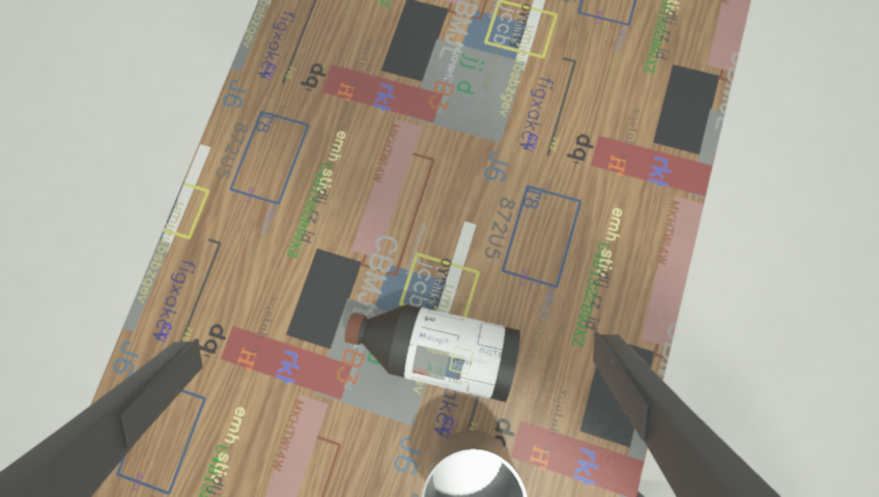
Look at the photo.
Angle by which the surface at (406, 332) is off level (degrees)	13 degrees
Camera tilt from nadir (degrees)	11 degrees
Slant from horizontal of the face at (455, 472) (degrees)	0 degrees
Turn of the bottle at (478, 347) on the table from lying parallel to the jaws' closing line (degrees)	14 degrees
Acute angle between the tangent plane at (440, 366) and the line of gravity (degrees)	65 degrees
